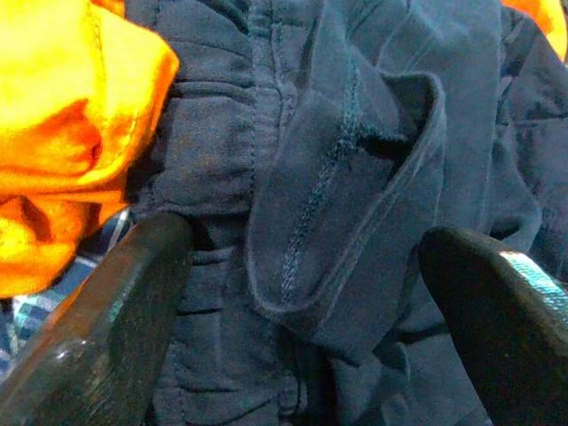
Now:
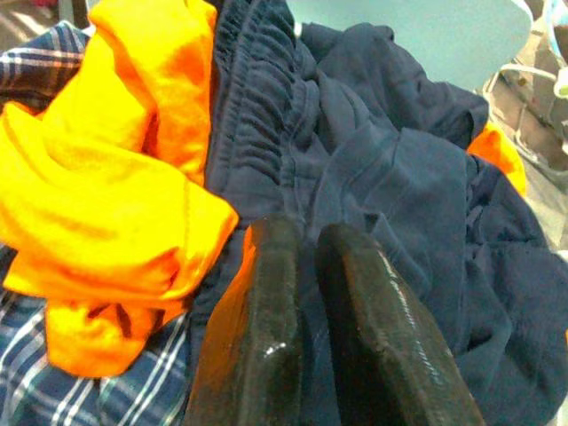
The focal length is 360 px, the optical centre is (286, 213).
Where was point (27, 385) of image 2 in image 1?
out of view
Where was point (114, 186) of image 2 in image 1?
out of view
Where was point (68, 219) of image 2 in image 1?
out of view
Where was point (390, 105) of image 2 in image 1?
out of view
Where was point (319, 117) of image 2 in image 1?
out of view
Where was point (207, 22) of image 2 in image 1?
out of view
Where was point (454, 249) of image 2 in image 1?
[482, 124]
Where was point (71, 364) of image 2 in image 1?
out of view
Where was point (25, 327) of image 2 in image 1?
out of view
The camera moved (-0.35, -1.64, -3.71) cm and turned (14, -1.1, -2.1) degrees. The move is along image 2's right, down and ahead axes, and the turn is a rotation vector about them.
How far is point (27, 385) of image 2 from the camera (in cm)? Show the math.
Match in image 1: out of view, so can't triangulate
Depth by eye: about 10.7 cm
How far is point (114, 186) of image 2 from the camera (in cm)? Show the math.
Match in image 1: out of view, so can't triangulate
Depth by eye: about 11.2 cm
